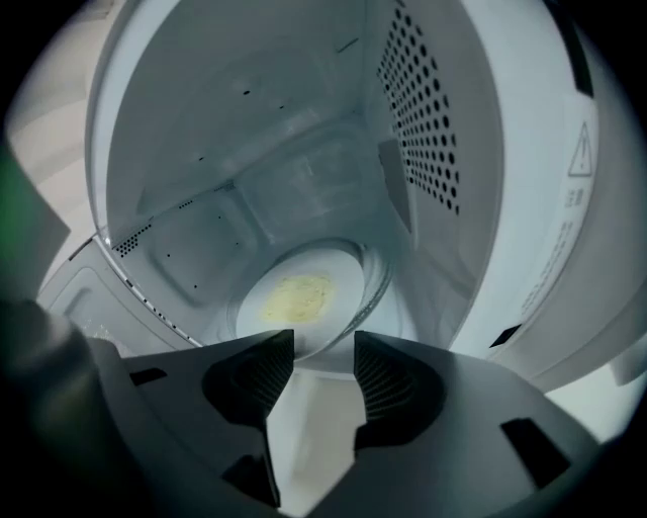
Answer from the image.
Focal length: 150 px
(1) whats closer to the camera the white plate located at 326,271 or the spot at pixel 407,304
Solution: the spot at pixel 407,304
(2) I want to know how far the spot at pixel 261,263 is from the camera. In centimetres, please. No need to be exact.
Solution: 30 cm
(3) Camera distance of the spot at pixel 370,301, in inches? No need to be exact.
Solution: 5 in
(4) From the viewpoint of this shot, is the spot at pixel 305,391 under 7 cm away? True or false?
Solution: false
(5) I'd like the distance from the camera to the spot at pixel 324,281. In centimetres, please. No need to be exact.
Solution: 17 cm
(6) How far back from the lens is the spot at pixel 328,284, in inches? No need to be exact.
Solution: 6 in
